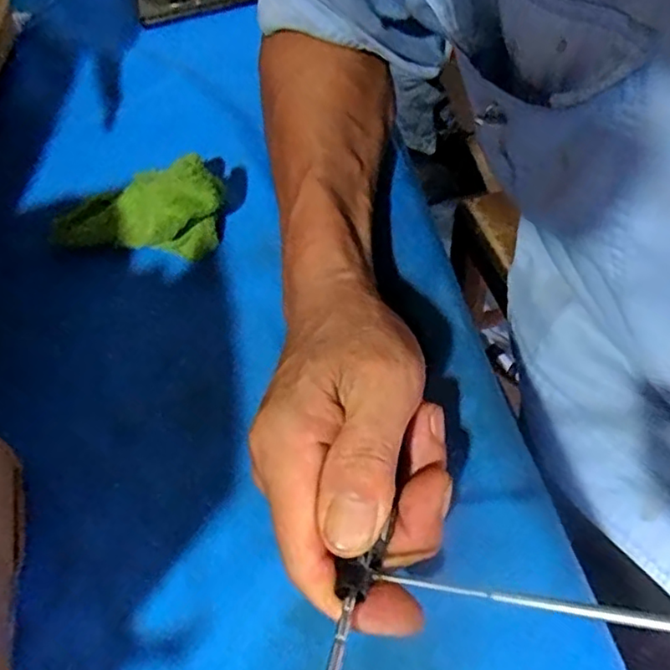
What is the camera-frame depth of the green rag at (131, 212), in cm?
36.9
